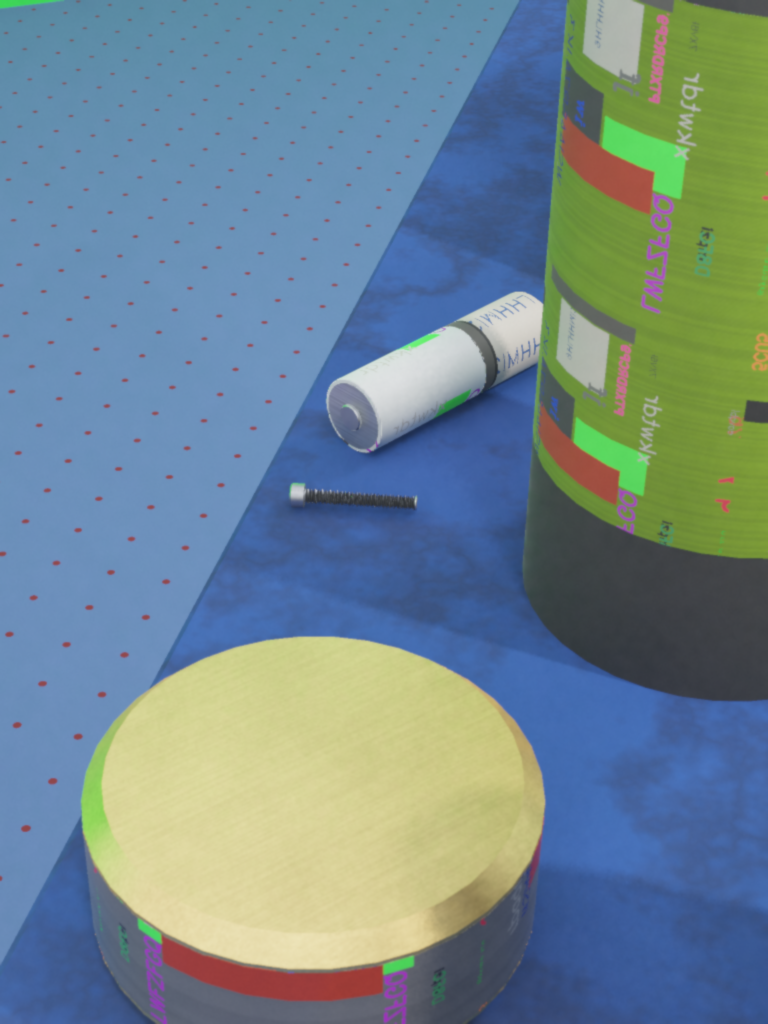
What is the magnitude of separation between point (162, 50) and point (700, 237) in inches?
98.95

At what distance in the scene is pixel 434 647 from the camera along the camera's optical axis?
410 millimetres

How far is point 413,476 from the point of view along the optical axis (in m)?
0.466

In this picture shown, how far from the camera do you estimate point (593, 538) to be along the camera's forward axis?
388 millimetres

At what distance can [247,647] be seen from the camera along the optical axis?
354 mm

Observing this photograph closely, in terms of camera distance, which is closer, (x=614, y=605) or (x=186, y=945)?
(x=186, y=945)

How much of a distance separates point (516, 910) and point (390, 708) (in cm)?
4.7

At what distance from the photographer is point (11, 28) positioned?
2.792 metres

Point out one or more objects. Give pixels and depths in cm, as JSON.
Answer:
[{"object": "bolt", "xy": [343, 498], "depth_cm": 45.0}]

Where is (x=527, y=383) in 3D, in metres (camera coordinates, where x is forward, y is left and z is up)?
(0.505, -0.041, 0.036)

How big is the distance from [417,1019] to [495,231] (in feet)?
1.079

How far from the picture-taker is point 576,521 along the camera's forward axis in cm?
39.0

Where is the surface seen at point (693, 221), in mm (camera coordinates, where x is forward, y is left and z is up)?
(334, -58, 54)

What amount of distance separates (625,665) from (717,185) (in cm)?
11.9

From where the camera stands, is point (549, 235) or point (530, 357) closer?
point (549, 235)

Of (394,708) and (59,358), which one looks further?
(59,358)

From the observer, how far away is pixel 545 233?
0.581 m

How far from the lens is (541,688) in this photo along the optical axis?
0.399 meters
